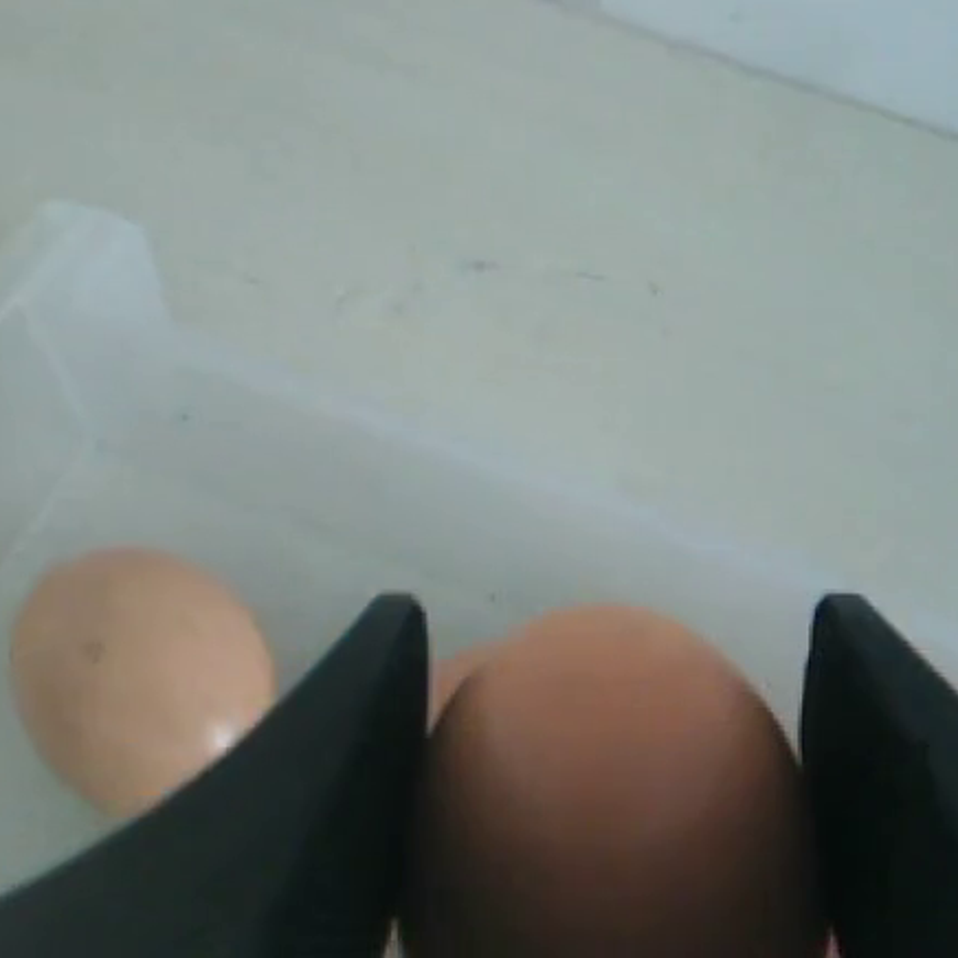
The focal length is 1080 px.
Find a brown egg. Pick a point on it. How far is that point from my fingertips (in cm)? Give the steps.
Where the fingertips would meet: at (622, 672), depth ~ 12.0 cm
Brown egg: at (139, 662), depth ~ 20.5 cm
Forward = object depth - fingertip depth = 20.5 - 12.0 = 8.5 cm
Right of the fingertips ~ -9.1 cm
Down from the fingertips ~ 2.0 cm
Straight-line distance = sqrt(forward**2 + right**2 + down**2) = sqrt(8.5**2 + (-9.1)**2 + 2.0**2) = 12.6 cm
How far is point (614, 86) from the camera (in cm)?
37.8
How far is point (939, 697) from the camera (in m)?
0.090
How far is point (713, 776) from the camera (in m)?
0.081
